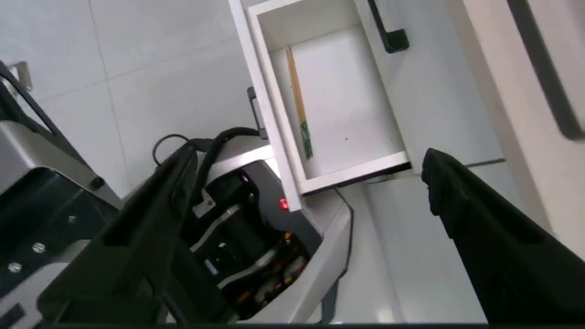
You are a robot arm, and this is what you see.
Ranking the spot at pixel (173, 57) and the spot at pixel (448, 32) by distance from the camera, which comes out farther? spot at pixel (173, 57)
Ranking the spot at pixel (307, 81) and the spot at pixel (224, 29) by distance from the camera, which comes out farther? spot at pixel (224, 29)
Ranking the spot at pixel (111, 22) and the spot at pixel (393, 44) by distance from the camera, which comes out farther? spot at pixel (111, 22)
So how far away from us is the spot at pixel (172, 127) in this picture? [mm] Leave out the unit. 1014
Please estimate how far the spot at pixel (393, 44) lies from the spot at pixel (307, 81). [mm] Leave out the unit. 290
Tell me the distance between the spot at pixel (111, 22) and the spot at pixel (172, 127). [mm] Leave out the unit. 472
